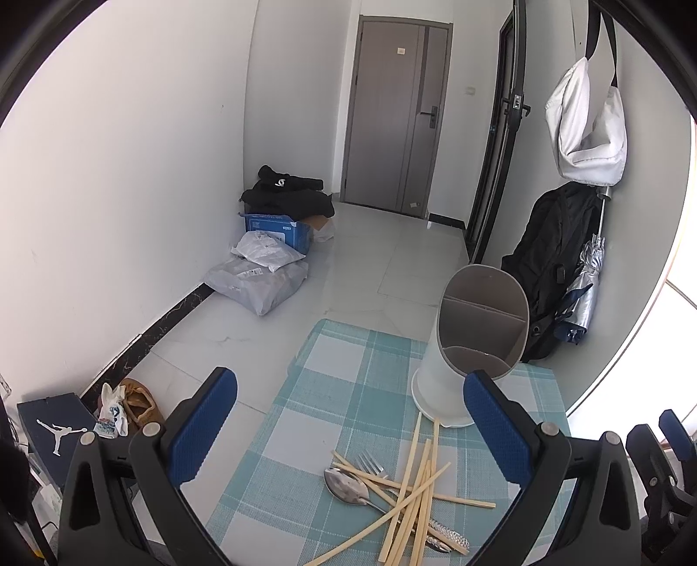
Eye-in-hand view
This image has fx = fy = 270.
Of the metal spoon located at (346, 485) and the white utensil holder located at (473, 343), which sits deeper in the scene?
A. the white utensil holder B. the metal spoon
A.

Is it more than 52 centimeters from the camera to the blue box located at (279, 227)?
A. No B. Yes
B.

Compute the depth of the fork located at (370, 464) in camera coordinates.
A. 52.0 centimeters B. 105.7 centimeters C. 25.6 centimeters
C.

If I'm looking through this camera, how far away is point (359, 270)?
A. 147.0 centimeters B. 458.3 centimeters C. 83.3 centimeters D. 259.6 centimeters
A.

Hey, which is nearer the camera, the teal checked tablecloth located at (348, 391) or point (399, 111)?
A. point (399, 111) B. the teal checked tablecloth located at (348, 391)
B.

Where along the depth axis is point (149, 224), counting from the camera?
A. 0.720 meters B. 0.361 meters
A.

